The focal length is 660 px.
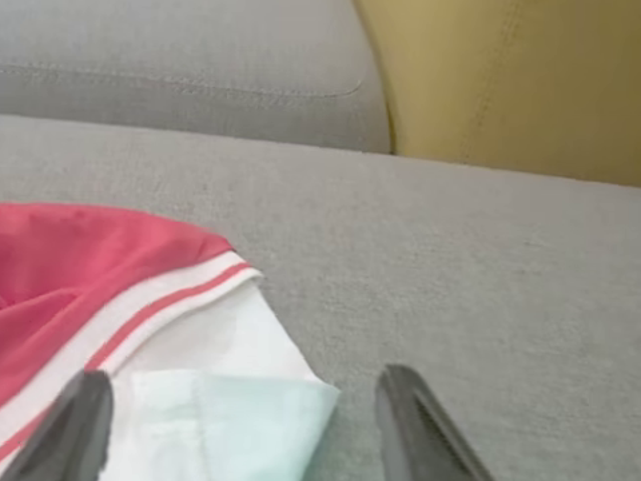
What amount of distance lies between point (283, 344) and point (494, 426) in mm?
69

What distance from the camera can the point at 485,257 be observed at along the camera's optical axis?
286mm

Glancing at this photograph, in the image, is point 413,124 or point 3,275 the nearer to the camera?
point 3,275

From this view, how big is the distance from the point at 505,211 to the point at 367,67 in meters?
0.296

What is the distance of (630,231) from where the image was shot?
1.111 feet

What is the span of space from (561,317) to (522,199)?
107 mm

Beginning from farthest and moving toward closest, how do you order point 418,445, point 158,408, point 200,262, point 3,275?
point 200,262
point 3,275
point 158,408
point 418,445

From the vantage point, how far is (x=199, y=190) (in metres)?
0.292

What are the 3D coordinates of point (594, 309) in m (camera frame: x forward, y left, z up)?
(0.267, -0.105, -0.027)

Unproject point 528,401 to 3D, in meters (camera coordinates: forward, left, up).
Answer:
(0.214, -0.066, -0.052)

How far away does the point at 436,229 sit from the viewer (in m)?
0.300

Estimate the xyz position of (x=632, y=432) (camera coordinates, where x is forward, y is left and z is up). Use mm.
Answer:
(213, -97, -61)

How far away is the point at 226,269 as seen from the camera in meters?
0.218

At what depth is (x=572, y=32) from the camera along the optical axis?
1.490 feet

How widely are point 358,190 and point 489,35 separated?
0.701 ft

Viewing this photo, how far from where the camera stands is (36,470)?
7.9 cm

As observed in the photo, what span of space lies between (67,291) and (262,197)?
122 mm

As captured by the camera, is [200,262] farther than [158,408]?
Yes

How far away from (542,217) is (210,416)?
0.223m

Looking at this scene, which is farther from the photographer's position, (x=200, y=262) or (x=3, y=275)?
(x=200, y=262)

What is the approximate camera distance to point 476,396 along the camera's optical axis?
0.211 m

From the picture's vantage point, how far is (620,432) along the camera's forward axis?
0.212 m

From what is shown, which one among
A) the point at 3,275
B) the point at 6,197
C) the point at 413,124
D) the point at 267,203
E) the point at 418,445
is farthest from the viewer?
the point at 413,124
